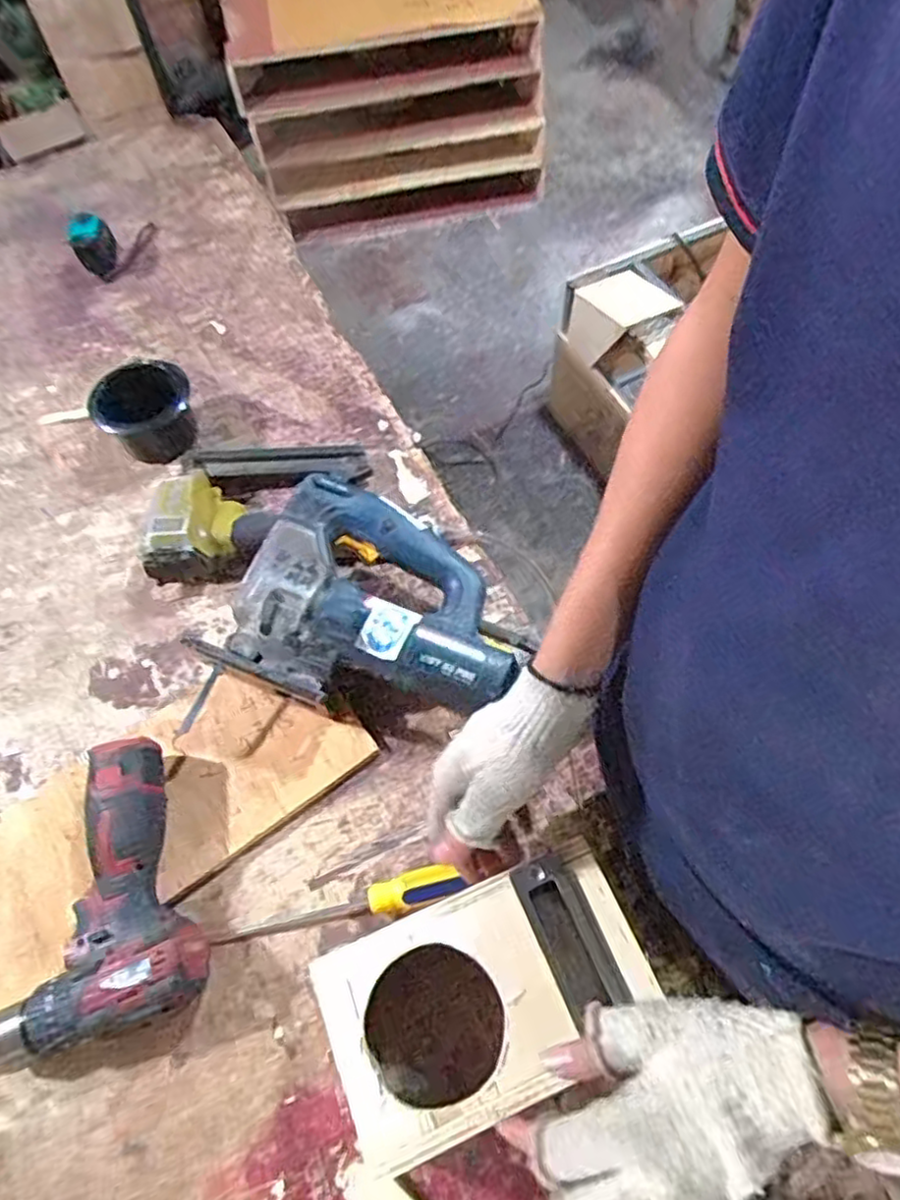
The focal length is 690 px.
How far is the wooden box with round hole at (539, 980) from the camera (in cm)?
47.5
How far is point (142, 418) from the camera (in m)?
0.741
